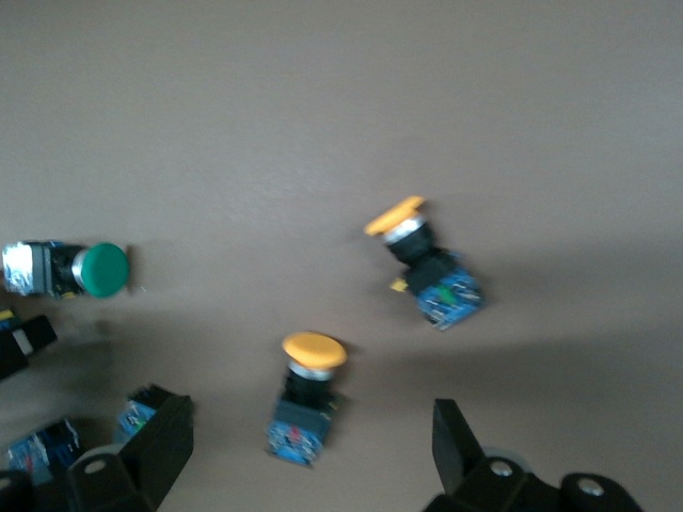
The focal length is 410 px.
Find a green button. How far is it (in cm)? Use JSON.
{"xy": [105, 269], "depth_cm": 28.5}
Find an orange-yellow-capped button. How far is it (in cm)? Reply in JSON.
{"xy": [314, 351], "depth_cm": 26.2}
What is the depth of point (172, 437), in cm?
13.0
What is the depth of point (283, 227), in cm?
28.4
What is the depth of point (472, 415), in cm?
27.3
